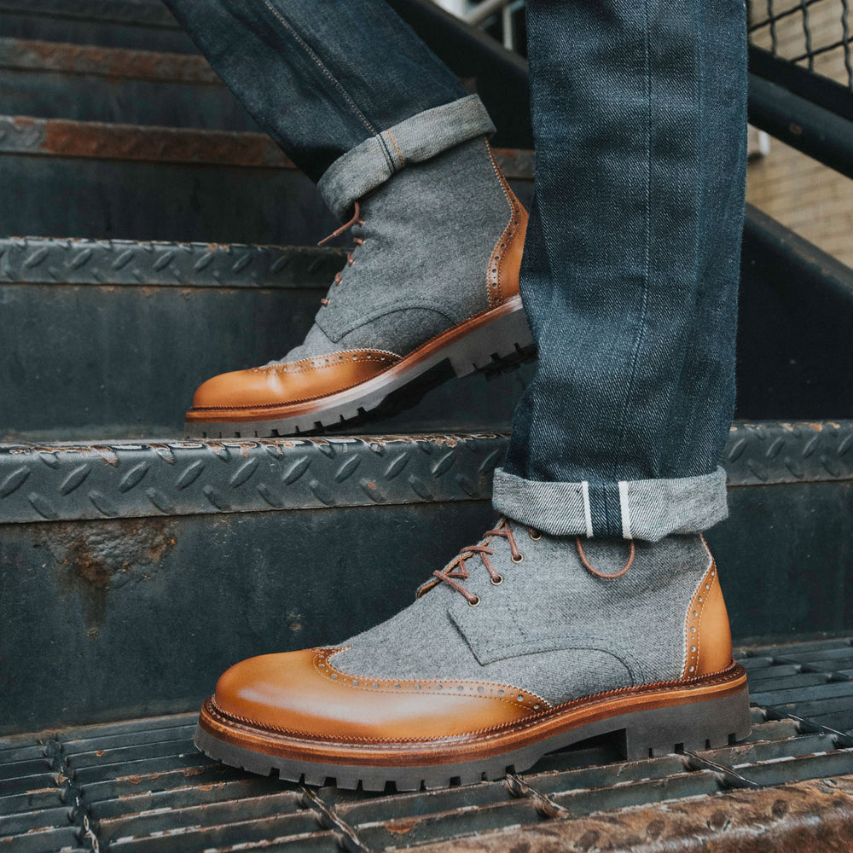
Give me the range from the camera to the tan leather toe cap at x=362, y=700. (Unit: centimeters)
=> about 73.8 cm
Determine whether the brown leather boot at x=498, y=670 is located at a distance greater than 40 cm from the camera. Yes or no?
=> yes
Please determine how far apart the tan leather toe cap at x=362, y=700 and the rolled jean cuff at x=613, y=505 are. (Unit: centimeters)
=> about 17.3 cm
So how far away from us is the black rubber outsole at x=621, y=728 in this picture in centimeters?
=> about 76.9 cm
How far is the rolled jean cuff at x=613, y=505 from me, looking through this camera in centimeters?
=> about 75.9 cm
